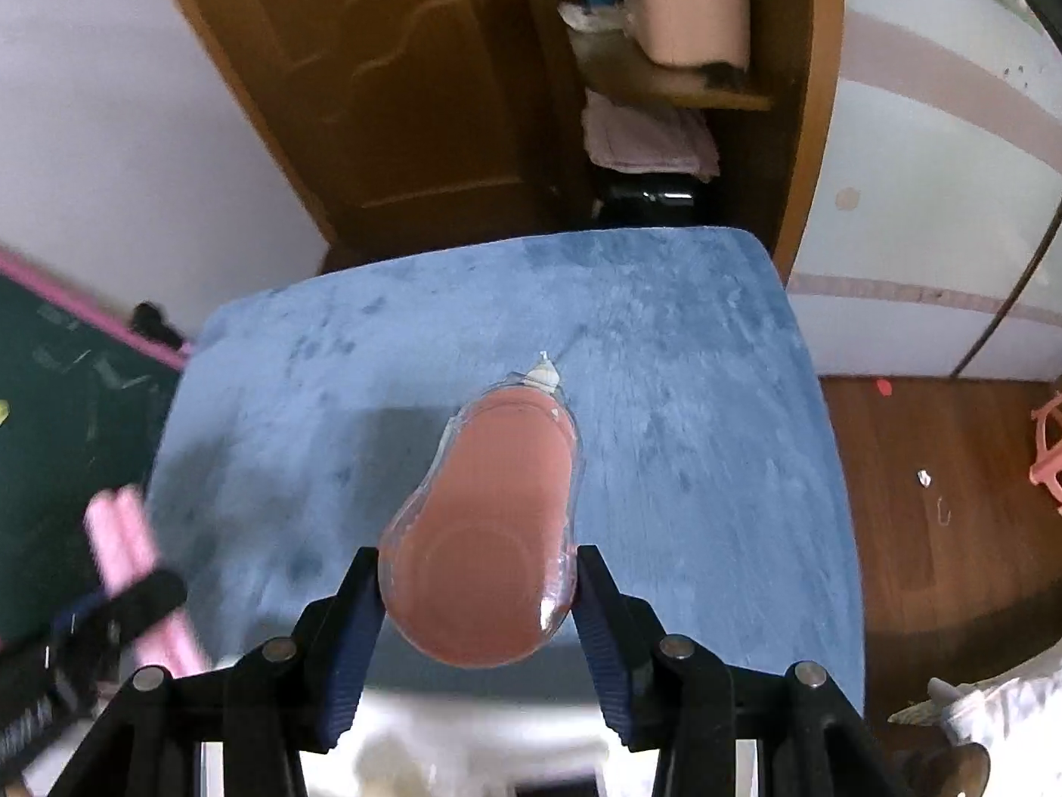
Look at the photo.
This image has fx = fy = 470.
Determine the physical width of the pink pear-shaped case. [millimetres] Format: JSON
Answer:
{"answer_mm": 40}
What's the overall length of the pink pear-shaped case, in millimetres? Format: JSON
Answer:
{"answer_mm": 63}
